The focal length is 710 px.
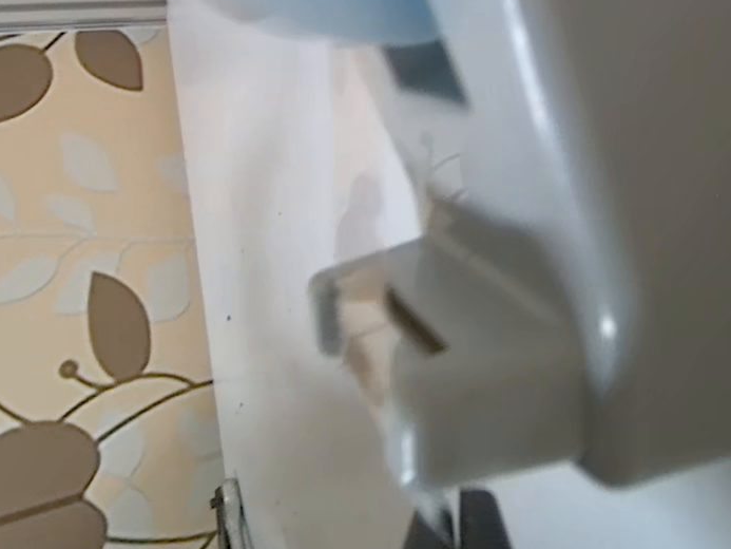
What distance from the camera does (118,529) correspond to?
0.82m

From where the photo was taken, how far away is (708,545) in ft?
0.33

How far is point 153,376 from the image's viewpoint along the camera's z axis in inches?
32.61

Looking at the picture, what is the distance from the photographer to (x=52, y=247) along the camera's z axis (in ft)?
2.63

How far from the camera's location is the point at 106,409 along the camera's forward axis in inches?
32.06

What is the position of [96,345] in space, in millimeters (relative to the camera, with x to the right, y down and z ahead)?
(-277, 60, 812)

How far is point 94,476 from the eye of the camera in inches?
31.90

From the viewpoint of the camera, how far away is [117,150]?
2.694 feet

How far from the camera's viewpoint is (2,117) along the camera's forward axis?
31.12 inches

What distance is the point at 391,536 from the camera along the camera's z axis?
9.40 inches
